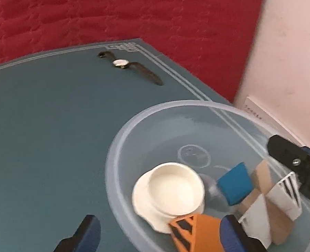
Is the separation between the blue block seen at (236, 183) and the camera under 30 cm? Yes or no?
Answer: Yes.
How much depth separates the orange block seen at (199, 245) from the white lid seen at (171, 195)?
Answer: Roughly 4.6 cm.
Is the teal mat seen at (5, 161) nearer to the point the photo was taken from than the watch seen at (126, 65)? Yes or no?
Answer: Yes.
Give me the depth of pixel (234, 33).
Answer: Roughly 71.7 cm.
